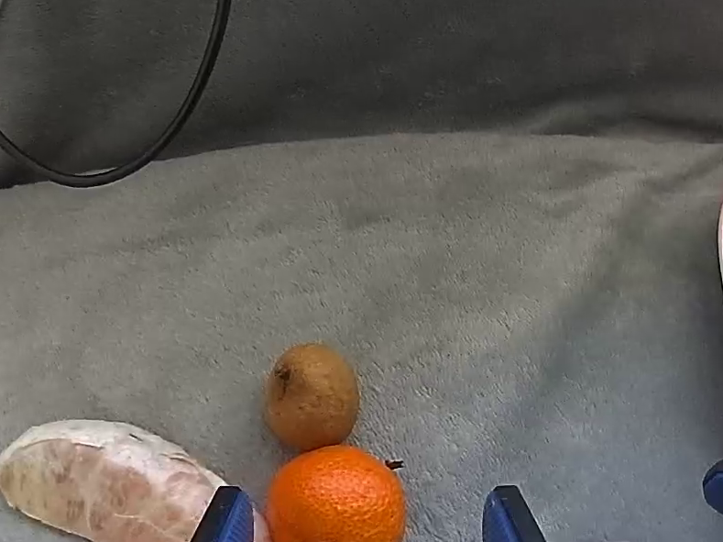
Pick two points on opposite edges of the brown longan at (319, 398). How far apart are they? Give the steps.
True span ≈ 2.6 cm
Endpoints: (264, 398), (360, 398)
Apparent span = 360 − 264 = 96 px
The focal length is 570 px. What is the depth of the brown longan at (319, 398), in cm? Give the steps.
Distance from the camera = focal length × true span ÷ apparent span = 570 × 2.6 ÷ 96 = 15.4 cm
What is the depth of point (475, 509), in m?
0.162
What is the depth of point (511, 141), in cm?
22.1
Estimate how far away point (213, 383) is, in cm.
16.7
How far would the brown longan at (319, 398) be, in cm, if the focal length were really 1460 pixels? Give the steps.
Distance from the camera = focal length × true span ÷ apparent span = 1460 × 2.6 ÷ 96 = 39.5 cm
